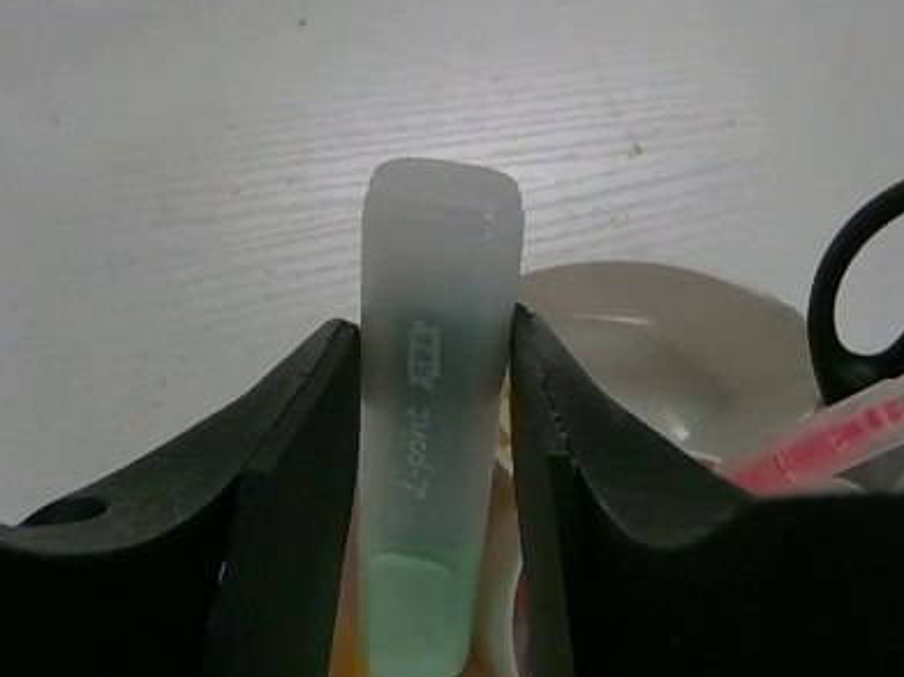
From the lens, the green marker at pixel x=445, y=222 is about 129 millimeters away.
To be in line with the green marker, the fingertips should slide 2 millimeters to the right.
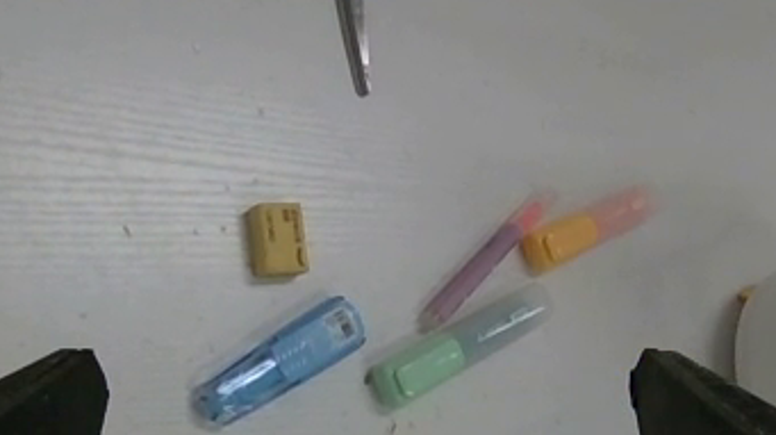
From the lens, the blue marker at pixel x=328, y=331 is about 402 millimeters away.
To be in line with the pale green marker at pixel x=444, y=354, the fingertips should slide 27 millimeters to the right.
